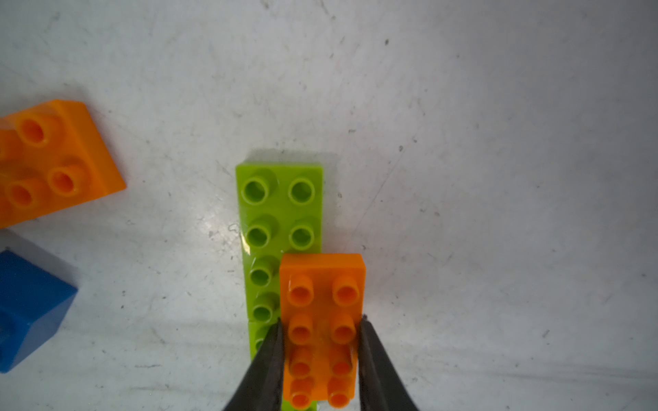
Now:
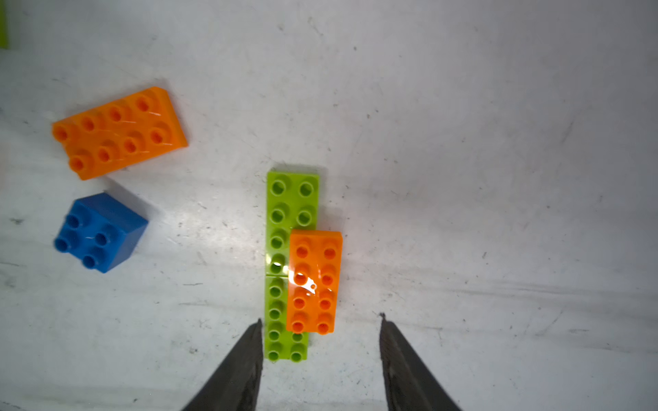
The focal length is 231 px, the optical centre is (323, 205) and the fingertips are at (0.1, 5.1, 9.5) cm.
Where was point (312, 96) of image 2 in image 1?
[316, 117]
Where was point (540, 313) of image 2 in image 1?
[607, 400]
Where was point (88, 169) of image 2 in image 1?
out of view
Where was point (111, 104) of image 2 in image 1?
out of view
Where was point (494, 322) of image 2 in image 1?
[546, 409]
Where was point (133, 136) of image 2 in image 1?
[24, 180]
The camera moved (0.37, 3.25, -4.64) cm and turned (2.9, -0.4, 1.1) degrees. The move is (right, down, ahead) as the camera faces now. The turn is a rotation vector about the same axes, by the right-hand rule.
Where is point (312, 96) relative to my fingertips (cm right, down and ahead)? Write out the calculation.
Match in image 1: (316, 117)
Lens distortion: small, but non-square pixels can throw off triangulation
Estimated depth: about 13.3 cm
Right of the camera: about -0.6 cm
Down from the camera: about -5.9 cm
Offset = (right, down, depth) - fingertips = (-0.6, -5.9, 13.3) - (0.1, 5.1, 9.5) = (-0.7, -11.0, 3.8) cm
Between the fingers? no
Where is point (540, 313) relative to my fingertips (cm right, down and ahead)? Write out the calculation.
Match in image 1: (607, 400)
Lens distortion: small
With the camera's turn undone = (607, 400) rotated by (-2.9, 0.4, -1.1) degrees = (628, 417)
Shift in y = 417 - 313 = 104 px
Pixels from centre = 417 - 205 = 212 px
Depth = (focal length * move down - pixels from centre * move ahead) / shift = (231 * 3.25 - 212 * (-4.64)) / 104 = (750.75 - (-983.68)) / 104 = 1734.43 / 104 = 16.7 cm
Right of the camera: about 15.8 cm
Down from the camera: about 7.3 cm
Offset = (right, down, depth) - fingertips = (15.8, 7.3, 16.7) - (0.1, 5.1, 9.5) = (15.7, 2.2, 7.2) cm
Between the fingers? no
